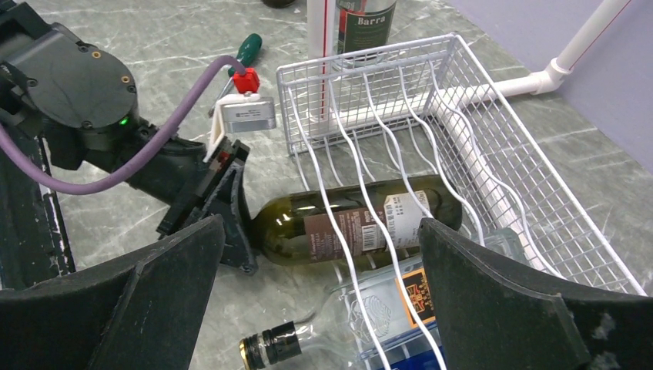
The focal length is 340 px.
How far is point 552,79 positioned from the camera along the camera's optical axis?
504 mm

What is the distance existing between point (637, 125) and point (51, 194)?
2.553 feet

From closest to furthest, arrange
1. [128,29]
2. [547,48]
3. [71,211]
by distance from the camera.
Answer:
[71,211] → [547,48] → [128,29]

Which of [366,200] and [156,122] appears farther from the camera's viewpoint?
[156,122]

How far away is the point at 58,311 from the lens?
0.202ft

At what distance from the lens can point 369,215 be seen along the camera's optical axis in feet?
1.055

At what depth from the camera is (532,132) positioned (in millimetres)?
493

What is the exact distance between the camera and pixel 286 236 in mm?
320

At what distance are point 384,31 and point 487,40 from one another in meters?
0.236

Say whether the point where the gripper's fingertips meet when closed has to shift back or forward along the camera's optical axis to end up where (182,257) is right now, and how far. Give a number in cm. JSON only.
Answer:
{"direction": "back", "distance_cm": 4.0}

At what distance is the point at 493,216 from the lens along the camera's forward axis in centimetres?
40.5

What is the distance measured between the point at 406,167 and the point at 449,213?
0.126 metres

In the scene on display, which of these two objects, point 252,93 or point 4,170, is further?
point 4,170

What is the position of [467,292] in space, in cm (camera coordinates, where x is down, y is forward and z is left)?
(3.1, 9.4, -3.8)

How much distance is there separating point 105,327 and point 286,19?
608mm

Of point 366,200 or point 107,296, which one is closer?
point 107,296

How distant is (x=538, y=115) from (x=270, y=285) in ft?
1.525

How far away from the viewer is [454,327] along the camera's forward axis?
105mm

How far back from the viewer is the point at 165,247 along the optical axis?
0.340ft

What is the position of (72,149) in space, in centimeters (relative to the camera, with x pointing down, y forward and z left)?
(-2.4, 23.3, 18.3)

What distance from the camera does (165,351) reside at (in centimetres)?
10.0

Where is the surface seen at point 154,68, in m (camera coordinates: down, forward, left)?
(-0.179, 0.517, 0.278)

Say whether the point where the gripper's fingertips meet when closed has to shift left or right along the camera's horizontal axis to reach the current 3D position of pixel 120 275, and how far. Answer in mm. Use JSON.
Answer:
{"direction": "left", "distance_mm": 46}

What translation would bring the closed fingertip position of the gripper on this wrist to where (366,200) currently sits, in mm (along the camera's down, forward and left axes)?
(-3, 173, -39)

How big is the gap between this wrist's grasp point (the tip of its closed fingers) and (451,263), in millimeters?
61

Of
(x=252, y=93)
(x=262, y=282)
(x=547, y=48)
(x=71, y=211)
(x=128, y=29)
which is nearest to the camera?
(x=252, y=93)

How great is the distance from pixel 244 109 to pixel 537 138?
43.1 cm
